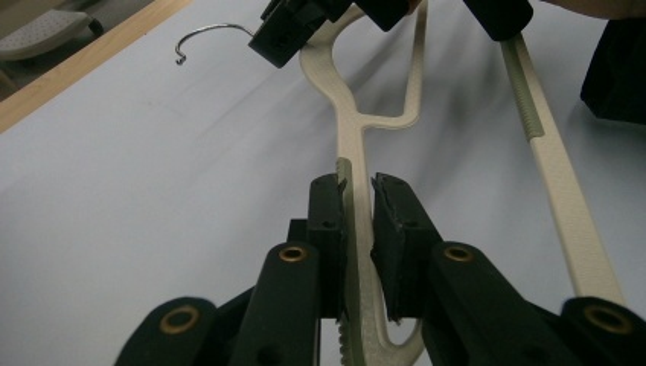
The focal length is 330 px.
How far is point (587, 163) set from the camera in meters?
0.188

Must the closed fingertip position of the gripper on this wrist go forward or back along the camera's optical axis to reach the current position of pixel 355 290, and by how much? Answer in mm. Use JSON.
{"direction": "back", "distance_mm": 28}

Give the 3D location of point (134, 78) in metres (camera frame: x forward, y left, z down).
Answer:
(0.309, 0.178, -0.098)

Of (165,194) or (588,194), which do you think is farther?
(165,194)

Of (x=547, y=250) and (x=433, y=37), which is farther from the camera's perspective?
(x=433, y=37)

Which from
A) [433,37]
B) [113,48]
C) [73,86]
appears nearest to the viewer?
[433,37]

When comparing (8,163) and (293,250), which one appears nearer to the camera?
(293,250)

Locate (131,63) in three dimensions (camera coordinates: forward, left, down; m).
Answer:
(0.323, 0.189, -0.118)

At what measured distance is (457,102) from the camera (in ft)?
0.739

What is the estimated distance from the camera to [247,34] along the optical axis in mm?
308

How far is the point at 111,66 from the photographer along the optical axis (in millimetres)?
327

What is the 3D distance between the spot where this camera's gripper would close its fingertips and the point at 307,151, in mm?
122

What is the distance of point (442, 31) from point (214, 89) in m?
0.194

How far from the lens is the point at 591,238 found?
85 millimetres

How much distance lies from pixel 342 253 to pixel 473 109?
0.602 feet

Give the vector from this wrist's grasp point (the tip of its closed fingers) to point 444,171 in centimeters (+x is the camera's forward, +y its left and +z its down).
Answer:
(8.9, -6.4, -1.4)

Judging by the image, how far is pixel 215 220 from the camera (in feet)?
0.711

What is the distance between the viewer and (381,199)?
0.092 metres

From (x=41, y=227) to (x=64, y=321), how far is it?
0.081 metres

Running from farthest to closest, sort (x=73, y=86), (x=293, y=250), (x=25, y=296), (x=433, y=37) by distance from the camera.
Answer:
(x=73, y=86), (x=433, y=37), (x=25, y=296), (x=293, y=250)

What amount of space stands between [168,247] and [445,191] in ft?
0.582

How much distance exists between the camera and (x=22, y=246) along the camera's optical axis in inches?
9.29

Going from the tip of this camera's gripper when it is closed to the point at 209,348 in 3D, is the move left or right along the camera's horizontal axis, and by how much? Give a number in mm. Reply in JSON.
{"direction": "left", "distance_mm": 29}

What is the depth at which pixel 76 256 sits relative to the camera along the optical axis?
0.730 feet

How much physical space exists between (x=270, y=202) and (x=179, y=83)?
16.0cm

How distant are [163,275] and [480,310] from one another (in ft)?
0.649

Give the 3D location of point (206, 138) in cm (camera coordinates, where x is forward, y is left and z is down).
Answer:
(25.5, 9.0, -3.5)
